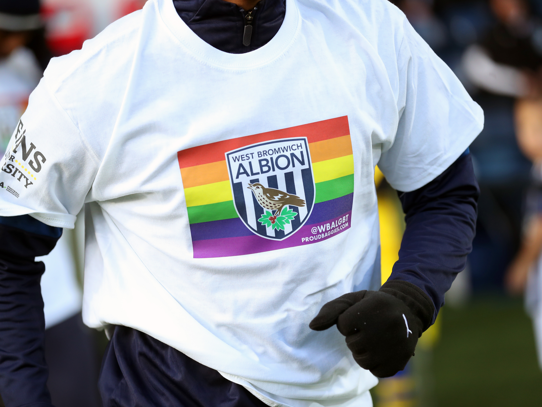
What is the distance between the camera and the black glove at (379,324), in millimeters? approx. 1229mm
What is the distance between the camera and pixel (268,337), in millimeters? approx. 1310mm
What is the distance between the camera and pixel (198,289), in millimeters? approx. 1314mm
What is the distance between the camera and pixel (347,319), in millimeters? approx. 1230mm
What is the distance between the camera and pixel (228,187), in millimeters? approx. 1276mm
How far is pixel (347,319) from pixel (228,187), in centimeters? approx. 24.1cm
